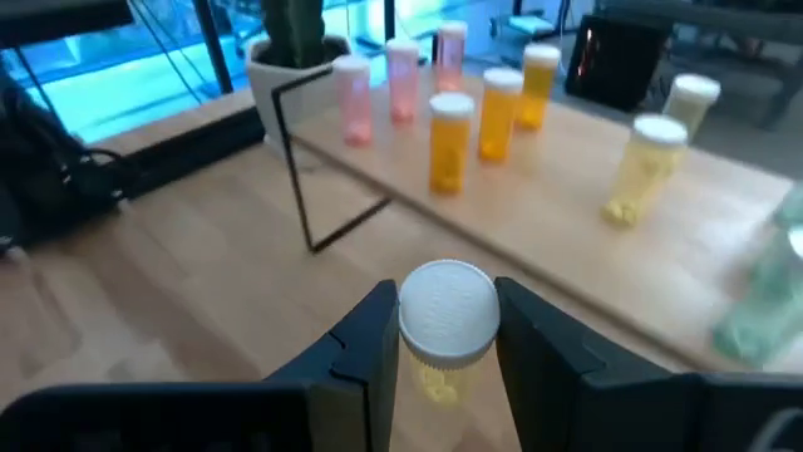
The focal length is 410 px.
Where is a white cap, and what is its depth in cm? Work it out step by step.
Position in the image: (447, 293)
Endpoints: (449, 260), (449, 368)
Size in pixels = 368 - 260 = 108 px
Real size ~ 2.6 cm
Depth = focal length * real size / size in pixels = 410 * 2.6 / 108 = 9.9 cm
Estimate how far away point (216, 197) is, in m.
0.501
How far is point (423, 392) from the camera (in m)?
0.320
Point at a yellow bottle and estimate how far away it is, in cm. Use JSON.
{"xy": [656, 145], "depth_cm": 21.1}
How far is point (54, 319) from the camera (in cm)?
36.6
